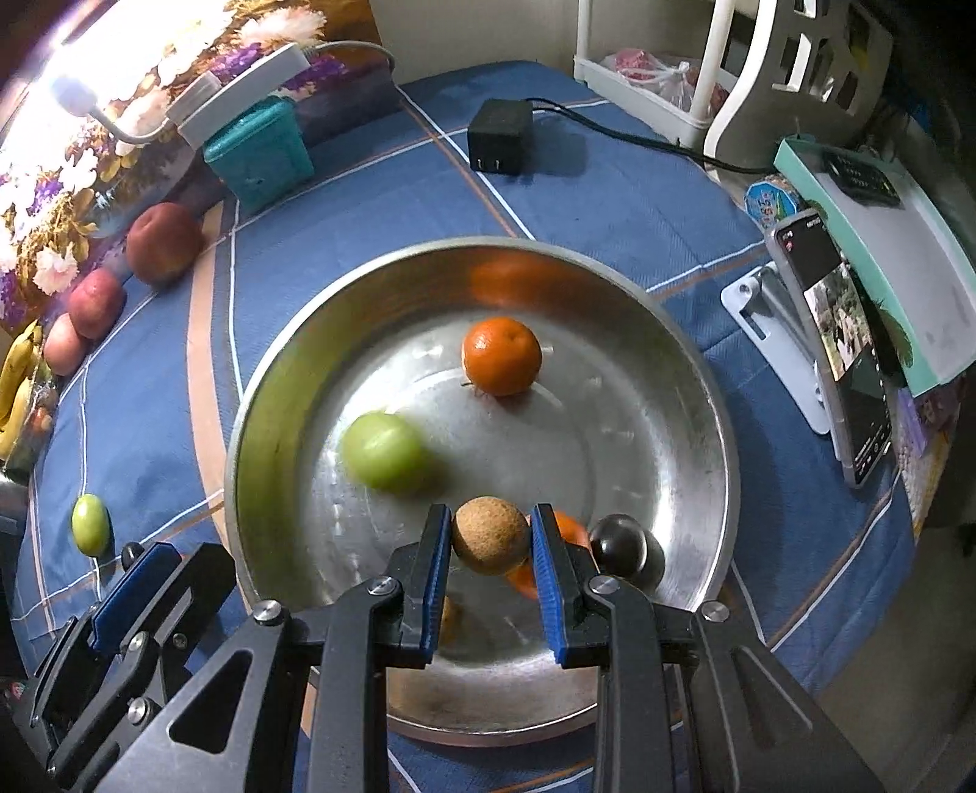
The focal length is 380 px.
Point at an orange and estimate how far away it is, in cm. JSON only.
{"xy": [502, 355], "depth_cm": 15.8}
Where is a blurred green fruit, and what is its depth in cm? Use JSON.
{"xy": [385, 452], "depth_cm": 14.6}
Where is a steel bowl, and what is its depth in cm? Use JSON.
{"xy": [702, 427], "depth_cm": 14.7}
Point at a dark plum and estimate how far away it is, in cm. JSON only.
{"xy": [620, 543], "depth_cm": 14.1}
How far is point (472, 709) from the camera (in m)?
0.13
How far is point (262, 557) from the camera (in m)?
0.14
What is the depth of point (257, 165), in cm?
20.9
